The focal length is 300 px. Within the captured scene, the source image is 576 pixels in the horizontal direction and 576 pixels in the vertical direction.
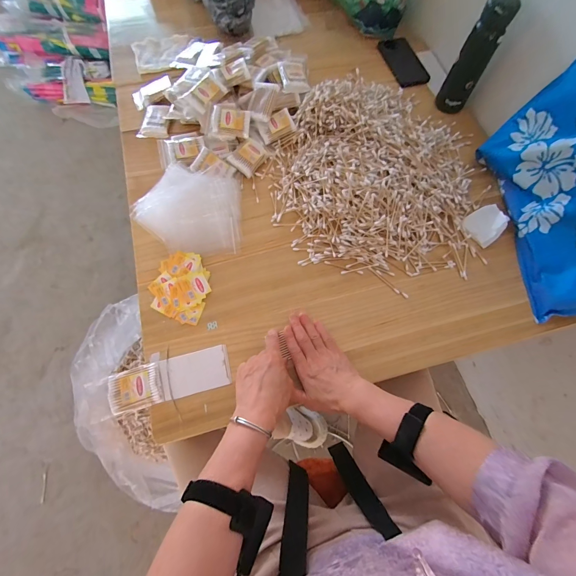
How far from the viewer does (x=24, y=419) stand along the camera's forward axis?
0.95 metres

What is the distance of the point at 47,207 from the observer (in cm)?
119.9

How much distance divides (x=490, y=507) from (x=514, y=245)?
42.9cm

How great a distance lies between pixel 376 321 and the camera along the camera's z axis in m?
0.49

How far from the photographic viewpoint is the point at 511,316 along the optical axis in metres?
0.49

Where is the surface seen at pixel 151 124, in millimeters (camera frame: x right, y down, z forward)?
(-284, -340, 615)

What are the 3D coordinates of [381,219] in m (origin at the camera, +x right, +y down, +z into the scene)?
(0.164, -0.119, 0.518)

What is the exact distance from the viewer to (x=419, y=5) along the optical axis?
0.68 meters

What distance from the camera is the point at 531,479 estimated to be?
0.26m

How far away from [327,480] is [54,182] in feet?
4.93

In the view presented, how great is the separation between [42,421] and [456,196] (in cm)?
131.5

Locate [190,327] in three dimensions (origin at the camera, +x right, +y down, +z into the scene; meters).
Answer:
(-0.160, 0.065, 0.487)

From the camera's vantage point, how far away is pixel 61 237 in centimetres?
118.6

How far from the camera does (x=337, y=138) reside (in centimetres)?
59.1

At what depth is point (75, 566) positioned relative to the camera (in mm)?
830

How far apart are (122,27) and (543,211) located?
3.358 feet

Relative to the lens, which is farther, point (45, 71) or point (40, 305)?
point (45, 71)

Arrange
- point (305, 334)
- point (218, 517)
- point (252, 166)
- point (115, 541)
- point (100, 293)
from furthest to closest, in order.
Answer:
point (100, 293) > point (115, 541) > point (252, 166) > point (305, 334) > point (218, 517)

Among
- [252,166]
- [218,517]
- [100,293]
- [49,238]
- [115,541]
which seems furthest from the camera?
[49,238]

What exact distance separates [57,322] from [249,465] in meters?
1.06

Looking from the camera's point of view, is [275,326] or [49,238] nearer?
[275,326]

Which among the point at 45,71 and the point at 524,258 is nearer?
the point at 524,258

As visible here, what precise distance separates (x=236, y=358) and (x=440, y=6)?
2.816 feet
